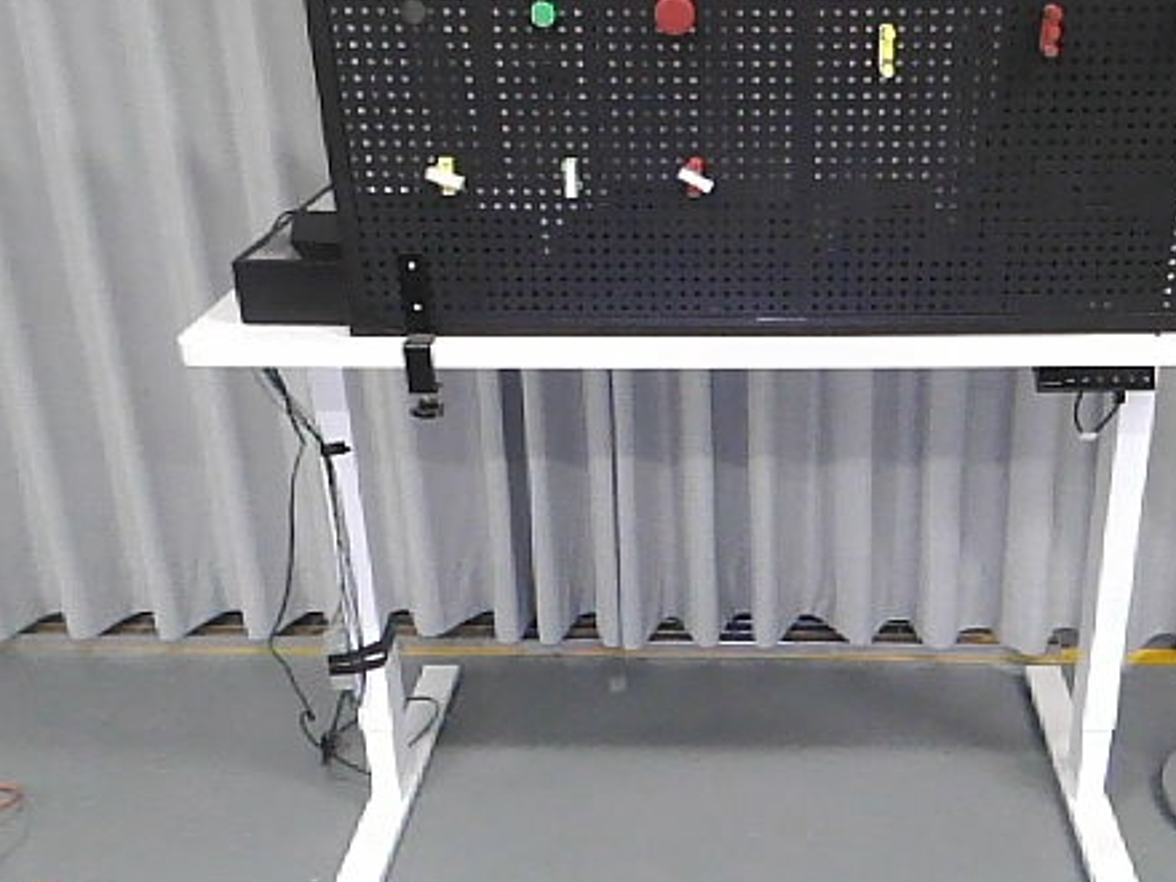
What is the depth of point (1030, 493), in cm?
220.6
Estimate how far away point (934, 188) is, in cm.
134.4
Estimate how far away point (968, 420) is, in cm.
218.3
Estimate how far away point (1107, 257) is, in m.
1.400
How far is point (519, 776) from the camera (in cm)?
212.4
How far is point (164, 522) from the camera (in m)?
2.349
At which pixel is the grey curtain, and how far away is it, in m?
(105, 68), 2.053 m
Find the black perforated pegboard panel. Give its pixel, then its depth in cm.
(597, 105), 132.0 cm
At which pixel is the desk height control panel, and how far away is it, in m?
(1070, 375), 1.398 m
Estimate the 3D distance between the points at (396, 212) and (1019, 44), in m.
0.653
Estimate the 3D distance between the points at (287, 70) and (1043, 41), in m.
1.284
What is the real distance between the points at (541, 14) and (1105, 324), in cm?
66.5
